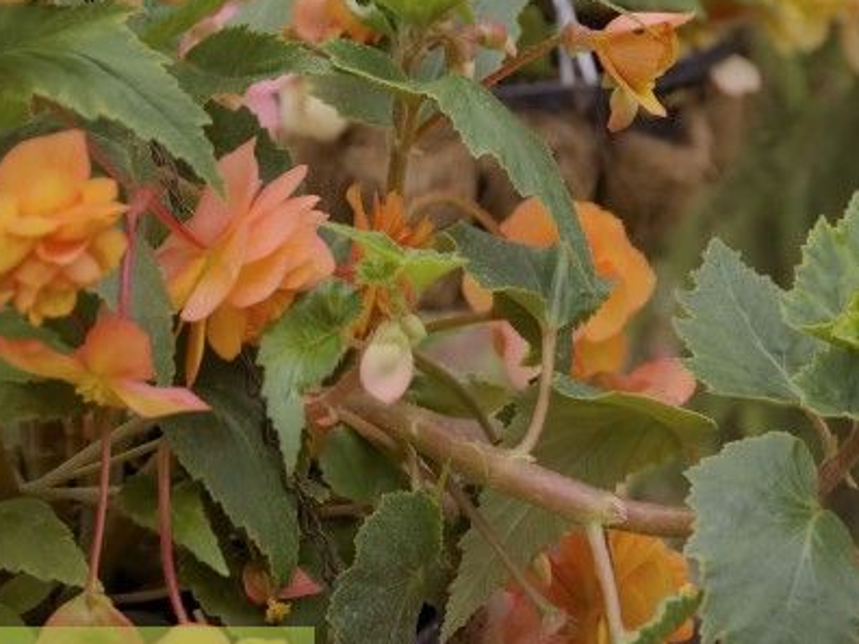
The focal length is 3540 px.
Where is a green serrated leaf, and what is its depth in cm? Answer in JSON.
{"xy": [775, 595], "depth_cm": 120.6}
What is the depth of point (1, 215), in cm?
116.5
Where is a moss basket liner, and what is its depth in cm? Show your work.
Location: (578, 150)
Opposite edges: (309, 181), (742, 142)
Span in the image = √((742 - 309)² + (181 - 142)²) = 435 px
Real span ≈ 23.0 cm
Depth = focal length · real span / span in the image = 3540 · 23.0 / 435 = 187.2 cm
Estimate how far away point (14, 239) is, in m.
1.163
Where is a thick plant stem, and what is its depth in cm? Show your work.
Location: (508, 471)
Opposite edges: (330, 406), (690, 532)
Span in the image = √((690 - 330)² + (532 - 406)²) = 381 px
Real span ≈ 13.9 cm
Depth = focal length · real span / span in the image = 3540 · 13.9 / 381 = 129.1 cm
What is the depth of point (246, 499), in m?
1.269
